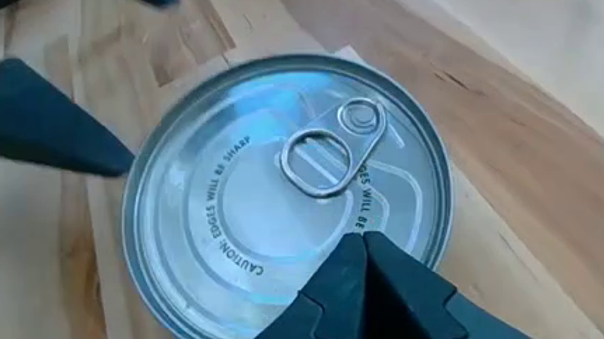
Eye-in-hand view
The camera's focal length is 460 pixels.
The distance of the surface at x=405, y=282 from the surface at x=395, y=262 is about 9 mm.
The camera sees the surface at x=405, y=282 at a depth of 79 mm.
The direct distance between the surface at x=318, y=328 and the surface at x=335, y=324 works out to 3 mm.
